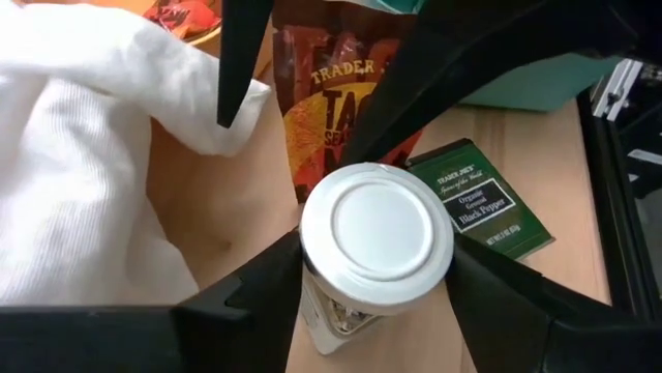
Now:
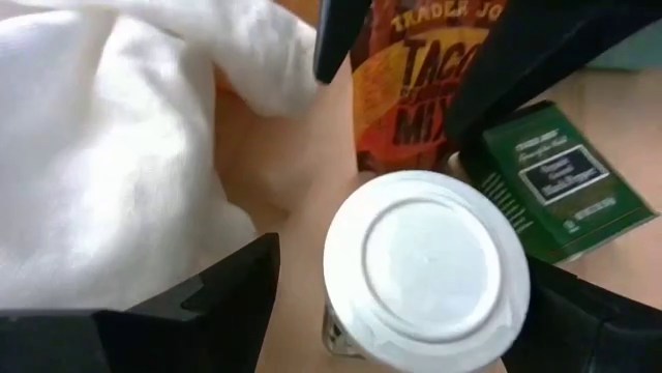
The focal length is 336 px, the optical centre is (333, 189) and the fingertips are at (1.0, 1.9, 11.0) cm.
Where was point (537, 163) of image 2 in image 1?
[455, 194]
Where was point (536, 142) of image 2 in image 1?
[455, 176]
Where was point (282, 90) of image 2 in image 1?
[214, 133]
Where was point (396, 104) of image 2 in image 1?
[323, 144]
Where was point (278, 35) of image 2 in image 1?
[211, 85]
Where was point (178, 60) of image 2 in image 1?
[106, 115]
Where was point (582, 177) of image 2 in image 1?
[493, 207]
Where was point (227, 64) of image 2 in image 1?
[157, 115]
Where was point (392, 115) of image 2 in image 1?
[320, 154]
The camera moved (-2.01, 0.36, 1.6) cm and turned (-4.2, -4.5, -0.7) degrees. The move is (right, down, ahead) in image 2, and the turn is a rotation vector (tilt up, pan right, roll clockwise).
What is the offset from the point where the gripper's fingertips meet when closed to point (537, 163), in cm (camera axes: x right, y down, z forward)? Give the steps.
In image 1: (455, 194)
Lens distortion: small
Without the rotation = (455, 194) rotated by (4.2, 4.5, 0.7) degrees = (486, 171)
Parallax in x = 486 - 537 = -51 px
Pixels from centre = 486 - 333 = 153 px
Depth = (focal length * move right - pixels from centre * move ahead) / parallax = (336 * (-2.01) - 153 * 1.6) / (-51) = (-675.36 - 244.8) / (-51) = -920.16 / (-51) = 18.0 cm
Right of the camera = (x - centre x) * depth / focal length = (537 - 333) * 18.0 / 336 = 10.9 cm
Down from the camera = (y - centre y) * depth / focal length = (163 - 189) * 18.0 / 336 = -1.4 cm
Offset = (right, down, depth) - fingertips = (10.9, -1.4, 18.0) - (1.0, 1.9, 11.0) = (9.9, -3.3, 7.0) cm
Is that point where the fingertips would close? no
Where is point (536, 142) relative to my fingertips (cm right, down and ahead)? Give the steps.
In image 1: (455, 176)
Lens distortion: small
Without the rotation = (455, 176) rotated by (4.2, 4.5, 0.7) degrees = (487, 152)
Parallax in x = 487 - 536 = -49 px
Pixels from centre = 487 - 333 = 154 px
Depth = (focal length * move right - pixels from centre * move ahead) / parallax = (336 * (-2.01) - 154 * 1.6) / (-49) = (-675.36 - 246.4) / (-49) = -921.76 / (-49) = 18.8 cm
Right of the camera = (x - centre x) * depth / focal length = (536 - 333) * 18.8 / 336 = 11.4 cm
Down from the camera = (y - centre y) * depth / focal length = (142 - 189) * 18.8 / 336 = -2.6 cm
Offset = (right, down, depth) - fingertips = (11.4, -2.6, 18.8) - (1.0, 1.9, 11.0) = (10.4, -4.5, 7.8) cm
Is that point where the fingertips would close? no
